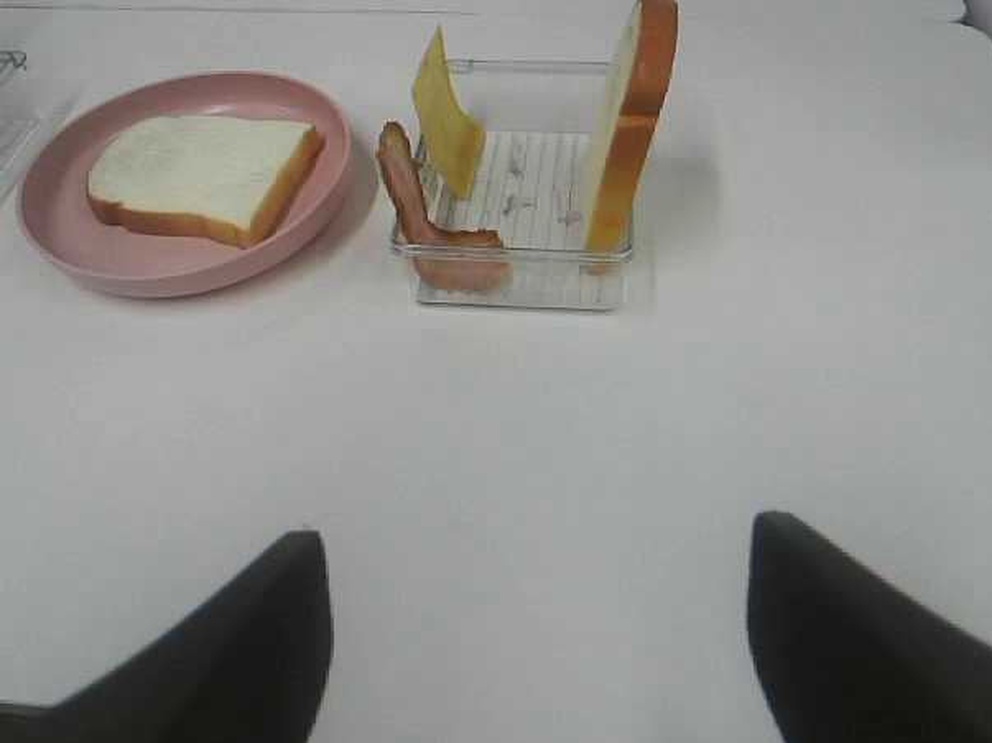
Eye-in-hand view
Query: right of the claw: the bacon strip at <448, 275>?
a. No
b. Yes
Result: a. No
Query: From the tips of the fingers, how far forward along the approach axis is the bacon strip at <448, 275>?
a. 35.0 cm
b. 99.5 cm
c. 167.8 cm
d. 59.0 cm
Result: a. 35.0 cm
